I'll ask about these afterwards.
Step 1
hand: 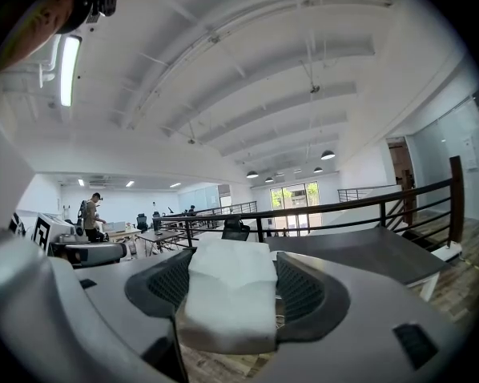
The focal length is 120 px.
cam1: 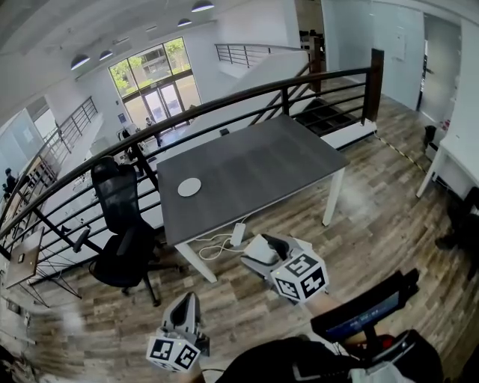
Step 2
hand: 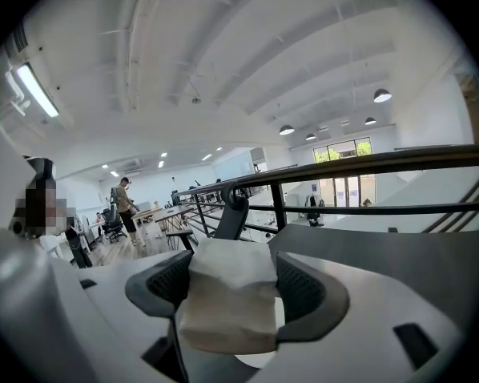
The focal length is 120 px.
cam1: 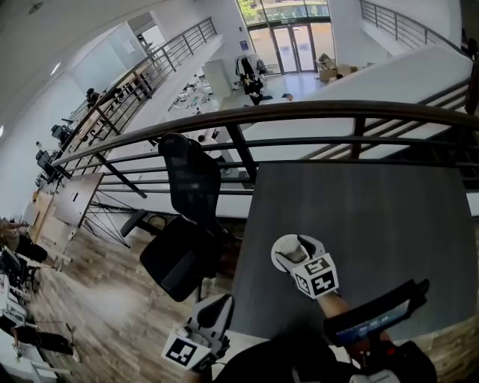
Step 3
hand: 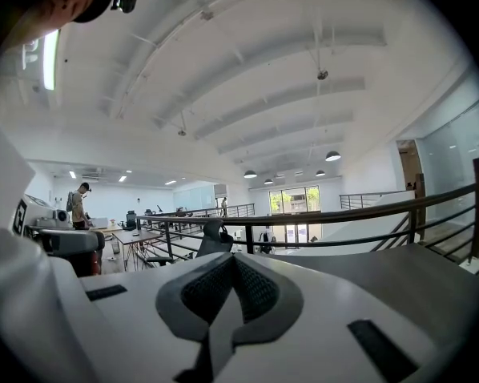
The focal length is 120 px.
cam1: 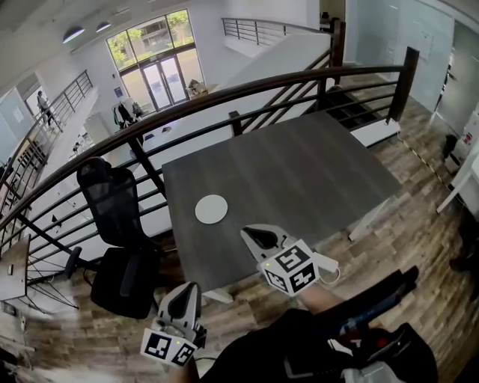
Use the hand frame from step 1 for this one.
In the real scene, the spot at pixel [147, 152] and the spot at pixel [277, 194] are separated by 684 cm, point to point.
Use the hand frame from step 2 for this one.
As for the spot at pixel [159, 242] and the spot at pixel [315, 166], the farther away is the spot at pixel [159, 242].
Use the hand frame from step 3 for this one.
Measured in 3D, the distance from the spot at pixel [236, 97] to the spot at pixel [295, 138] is 312 cm.
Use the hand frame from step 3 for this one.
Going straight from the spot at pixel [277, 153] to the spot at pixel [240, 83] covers 398 cm.
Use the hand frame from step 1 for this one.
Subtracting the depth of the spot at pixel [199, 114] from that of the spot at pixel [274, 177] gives 472 cm.
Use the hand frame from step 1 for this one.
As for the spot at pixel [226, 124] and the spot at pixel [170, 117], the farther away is the spot at pixel [226, 124].
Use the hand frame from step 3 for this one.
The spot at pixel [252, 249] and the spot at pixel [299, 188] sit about 660 cm from each other.
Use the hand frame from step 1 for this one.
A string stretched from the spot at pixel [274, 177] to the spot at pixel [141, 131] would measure 703 cm.
